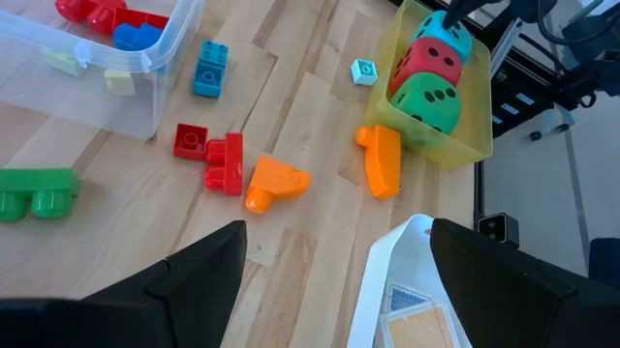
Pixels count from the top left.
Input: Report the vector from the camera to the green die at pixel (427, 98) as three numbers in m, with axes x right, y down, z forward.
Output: (0.153, -0.105, 0.417)
